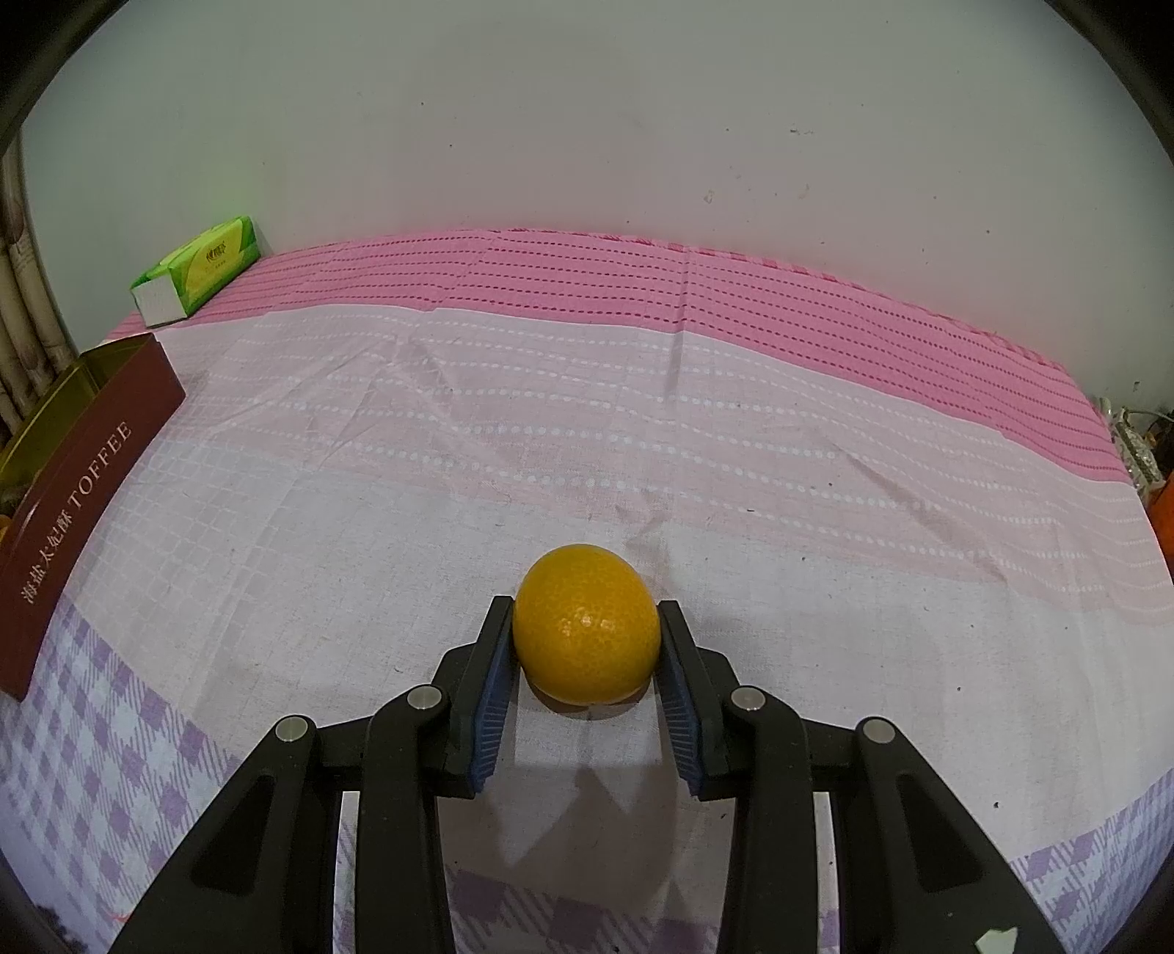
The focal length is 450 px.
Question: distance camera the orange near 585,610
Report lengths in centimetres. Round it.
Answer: 10

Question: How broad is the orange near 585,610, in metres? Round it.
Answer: 0.03

